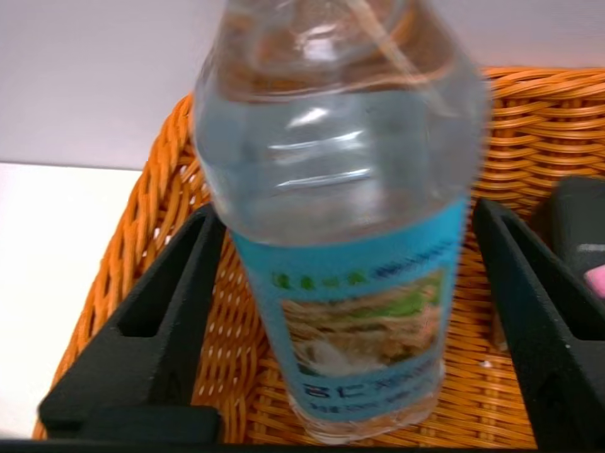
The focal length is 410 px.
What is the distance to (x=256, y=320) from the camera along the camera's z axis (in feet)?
0.62

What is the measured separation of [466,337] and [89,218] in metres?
0.23

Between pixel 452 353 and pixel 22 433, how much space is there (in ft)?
0.69

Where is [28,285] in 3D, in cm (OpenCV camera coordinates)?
(-16.4, 3.6, 24.7)

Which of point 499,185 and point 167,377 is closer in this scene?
point 167,377

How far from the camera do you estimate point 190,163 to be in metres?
0.16

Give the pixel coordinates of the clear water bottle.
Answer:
[341, 251]

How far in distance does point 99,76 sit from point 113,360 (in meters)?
0.17

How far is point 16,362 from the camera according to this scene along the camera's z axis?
22.5 centimetres

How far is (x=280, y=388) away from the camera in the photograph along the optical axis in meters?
0.19

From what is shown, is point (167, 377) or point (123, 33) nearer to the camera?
point (167, 377)

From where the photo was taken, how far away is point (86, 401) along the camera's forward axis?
0.206 feet

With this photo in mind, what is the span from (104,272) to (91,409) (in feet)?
0.27

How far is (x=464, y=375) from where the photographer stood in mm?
175

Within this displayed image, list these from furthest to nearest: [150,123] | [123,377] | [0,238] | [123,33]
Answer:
1. [0,238]
2. [150,123]
3. [123,33]
4. [123,377]

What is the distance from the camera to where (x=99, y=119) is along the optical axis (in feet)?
0.75

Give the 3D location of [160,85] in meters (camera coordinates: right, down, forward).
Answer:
(-0.067, -0.066, 0.194)

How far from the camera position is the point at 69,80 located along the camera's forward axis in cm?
20.3
